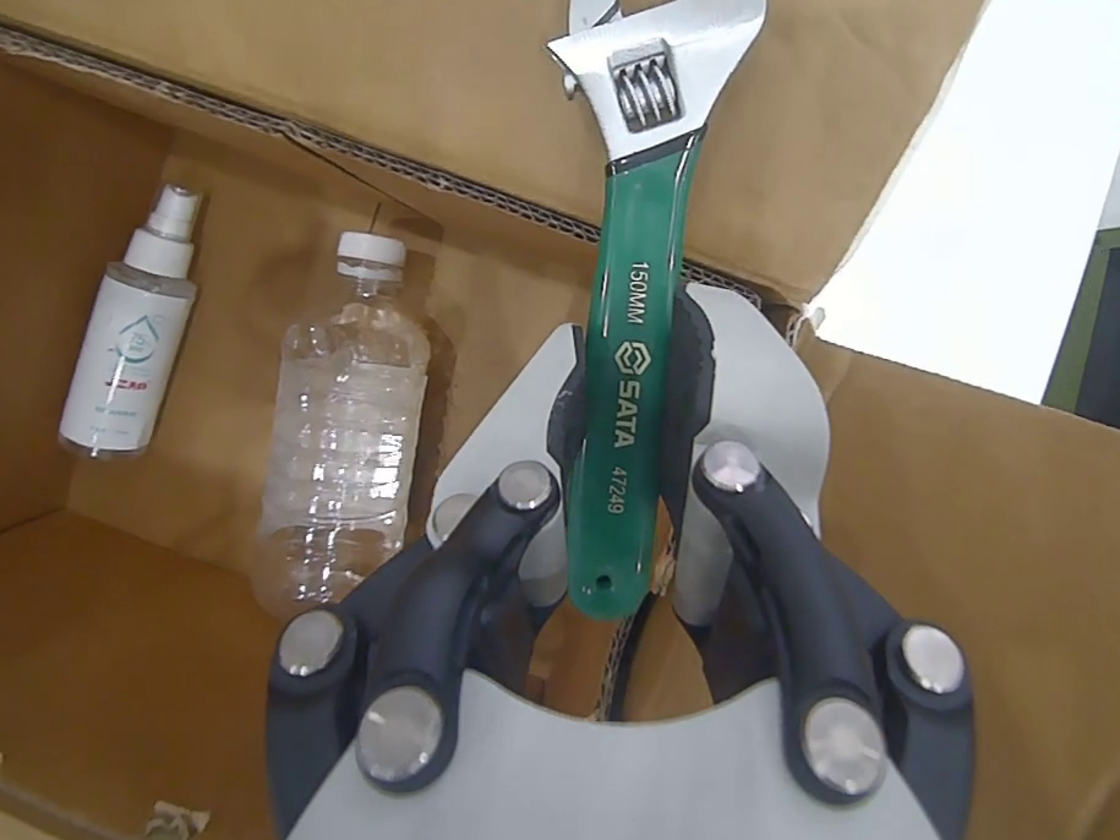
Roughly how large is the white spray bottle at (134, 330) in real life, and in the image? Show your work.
Physical span ≈ 13.7 cm
Edge pixels: (96, 457), (179, 187)
Span in the image = √((179 - 96)² + (457 - 187)²) = 282 px
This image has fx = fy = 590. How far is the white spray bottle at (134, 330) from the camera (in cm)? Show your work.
Distance = focal length × physical span / span in the image = 590 × 13.7 / 282 = 28.7 cm
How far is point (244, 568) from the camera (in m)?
0.32
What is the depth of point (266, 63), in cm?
14.1
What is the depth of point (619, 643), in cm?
18.9
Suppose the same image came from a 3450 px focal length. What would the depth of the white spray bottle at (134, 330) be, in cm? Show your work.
Distance = focal length × physical span / span in the image = 3450 × 13.7 / 282 = 167.6 cm
